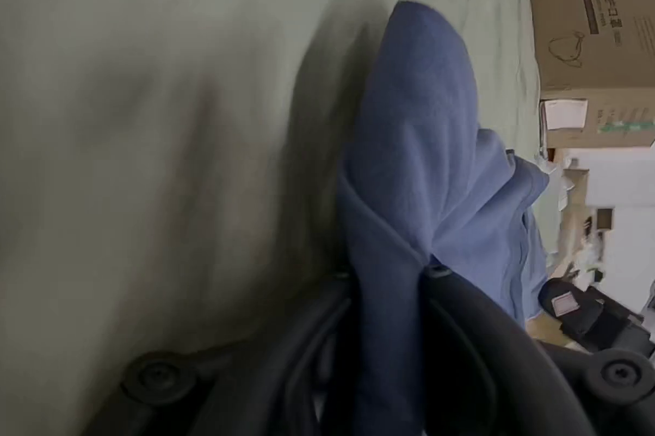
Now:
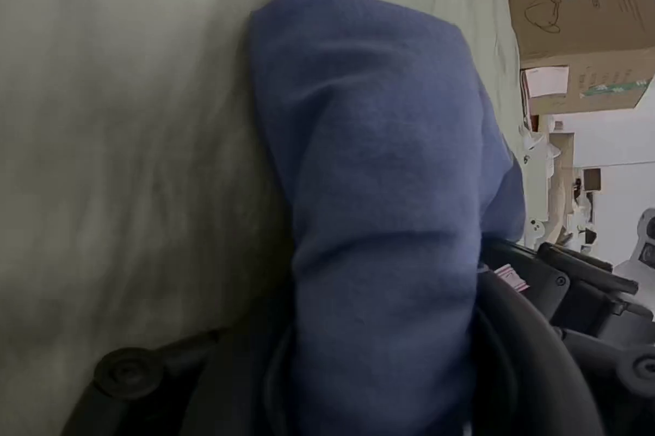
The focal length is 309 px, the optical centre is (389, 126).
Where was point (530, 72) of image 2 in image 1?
[549, 103]
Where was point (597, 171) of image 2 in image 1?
[609, 211]
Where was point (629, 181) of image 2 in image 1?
[641, 222]
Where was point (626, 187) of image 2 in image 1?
[638, 230]
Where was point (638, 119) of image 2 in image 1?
[653, 160]
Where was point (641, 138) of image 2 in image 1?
out of view
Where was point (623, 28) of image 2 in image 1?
[643, 66]
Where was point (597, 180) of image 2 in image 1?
[608, 219]
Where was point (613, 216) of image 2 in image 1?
[621, 257]
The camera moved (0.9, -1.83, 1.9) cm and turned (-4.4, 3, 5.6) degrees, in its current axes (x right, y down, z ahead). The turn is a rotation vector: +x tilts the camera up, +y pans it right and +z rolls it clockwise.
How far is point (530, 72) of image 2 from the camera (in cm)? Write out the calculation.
Match in image 1: (549, 103)
Lens distortion: too large to triangulate
Depth ≈ 88.8 cm
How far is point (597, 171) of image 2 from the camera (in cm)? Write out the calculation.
Match in image 1: (609, 211)
Lens distortion: too large to triangulate
Depth ≈ 291.2 cm
